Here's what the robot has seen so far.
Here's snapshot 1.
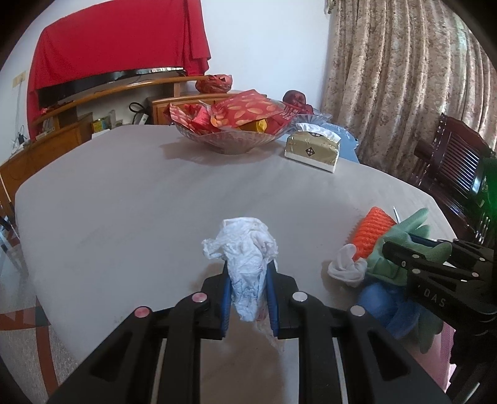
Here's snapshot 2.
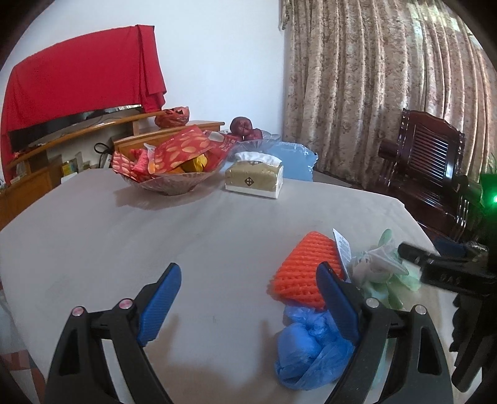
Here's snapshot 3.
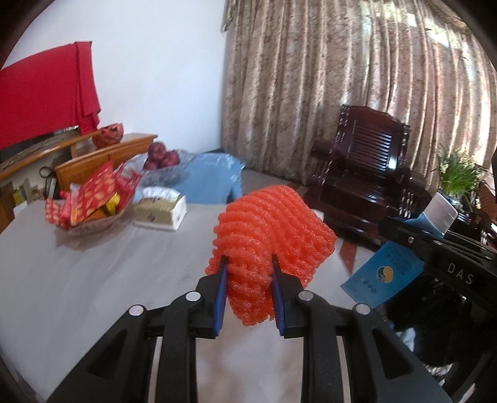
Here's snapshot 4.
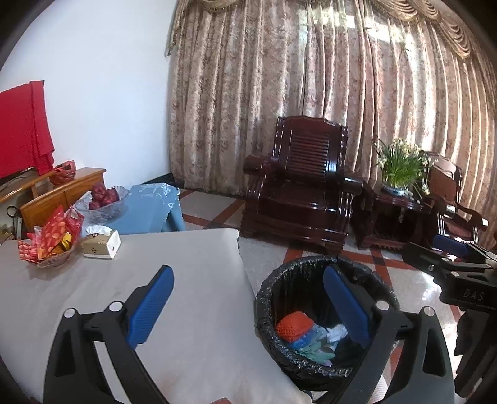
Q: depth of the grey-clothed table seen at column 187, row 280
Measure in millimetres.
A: 422 millimetres
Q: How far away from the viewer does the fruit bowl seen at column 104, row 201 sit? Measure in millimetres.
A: 609 millimetres
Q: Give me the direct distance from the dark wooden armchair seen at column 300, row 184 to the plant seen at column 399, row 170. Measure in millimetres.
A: 916 millimetres
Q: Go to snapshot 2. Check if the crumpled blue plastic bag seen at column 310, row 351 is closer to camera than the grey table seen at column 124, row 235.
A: yes
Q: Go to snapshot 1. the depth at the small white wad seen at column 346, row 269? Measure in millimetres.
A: 168 millimetres
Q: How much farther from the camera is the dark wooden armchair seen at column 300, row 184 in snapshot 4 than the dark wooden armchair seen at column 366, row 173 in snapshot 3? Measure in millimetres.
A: 298 millimetres
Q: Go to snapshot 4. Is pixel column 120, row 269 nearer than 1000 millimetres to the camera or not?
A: yes
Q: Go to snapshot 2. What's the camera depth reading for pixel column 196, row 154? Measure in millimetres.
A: 347 millimetres
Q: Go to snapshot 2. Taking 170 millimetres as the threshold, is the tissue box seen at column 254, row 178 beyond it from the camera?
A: yes
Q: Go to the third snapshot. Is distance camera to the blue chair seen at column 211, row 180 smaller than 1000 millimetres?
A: yes
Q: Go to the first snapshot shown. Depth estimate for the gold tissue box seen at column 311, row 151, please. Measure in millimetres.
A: 376 millimetres
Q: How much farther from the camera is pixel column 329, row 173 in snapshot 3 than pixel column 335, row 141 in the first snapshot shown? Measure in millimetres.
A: 881 millimetres
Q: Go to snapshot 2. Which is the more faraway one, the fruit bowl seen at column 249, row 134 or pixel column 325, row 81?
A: pixel column 325, row 81
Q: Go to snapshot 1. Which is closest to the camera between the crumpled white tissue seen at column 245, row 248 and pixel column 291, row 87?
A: the crumpled white tissue seen at column 245, row 248
